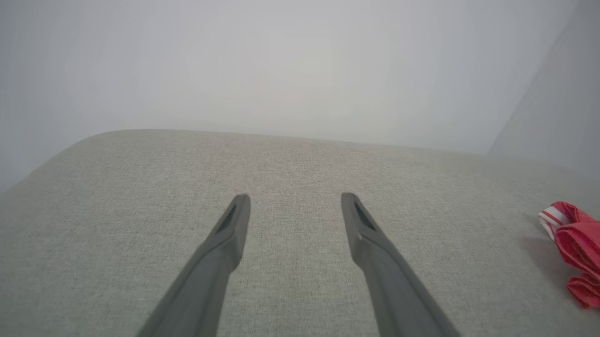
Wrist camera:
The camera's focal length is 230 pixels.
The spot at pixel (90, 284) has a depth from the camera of 0.172 meters.
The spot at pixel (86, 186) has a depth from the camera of 0.266 meters.
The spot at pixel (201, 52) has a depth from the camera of 0.502 meters.
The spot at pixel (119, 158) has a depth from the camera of 0.320 meters.
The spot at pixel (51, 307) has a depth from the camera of 0.156 meters.
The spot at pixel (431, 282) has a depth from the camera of 0.203 meters.
